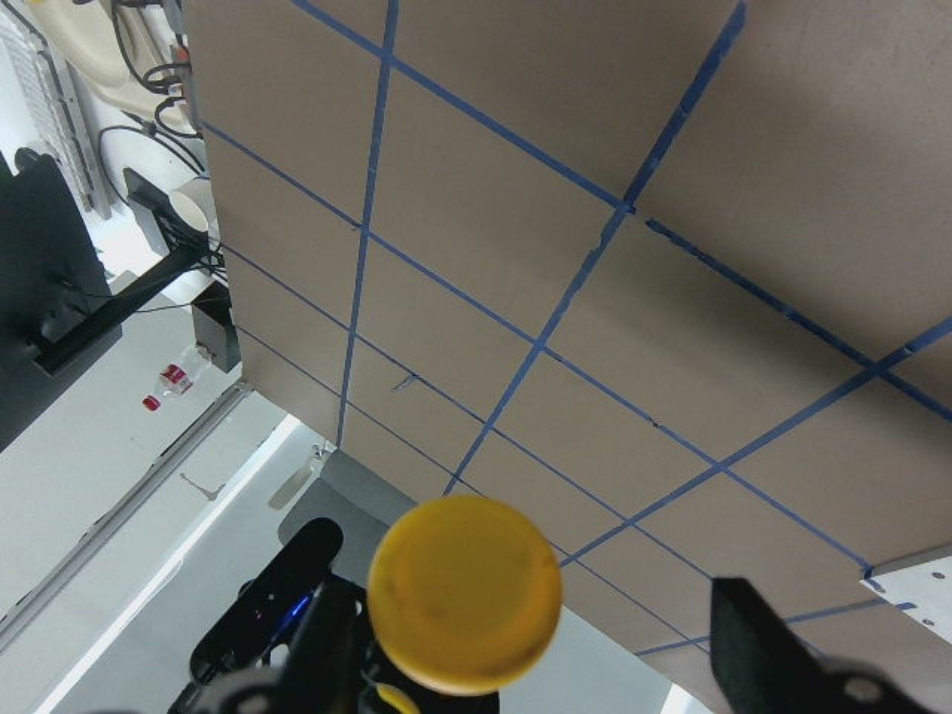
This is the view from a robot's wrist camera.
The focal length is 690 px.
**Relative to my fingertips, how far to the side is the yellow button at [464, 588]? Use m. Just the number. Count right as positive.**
-0.017

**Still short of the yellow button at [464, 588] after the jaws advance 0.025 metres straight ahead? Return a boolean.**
True

